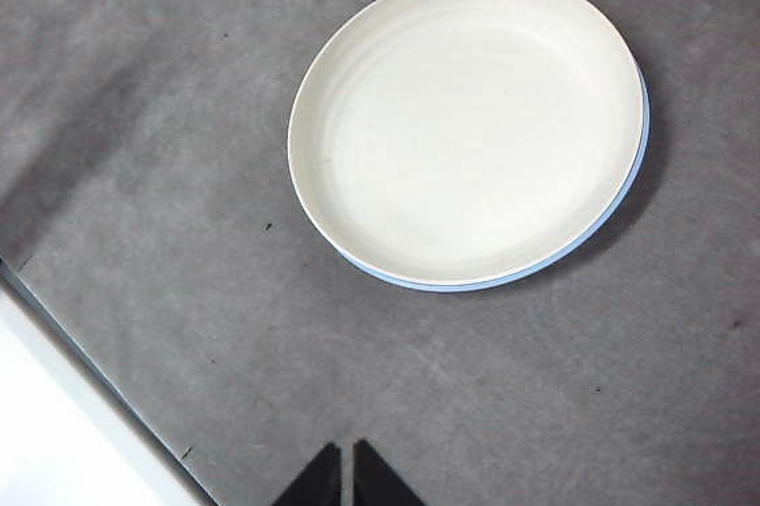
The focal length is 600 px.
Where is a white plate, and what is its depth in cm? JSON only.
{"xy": [467, 132], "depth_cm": 37.6}
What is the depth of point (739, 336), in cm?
29.3
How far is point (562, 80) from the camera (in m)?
0.363
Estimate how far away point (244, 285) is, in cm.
40.1
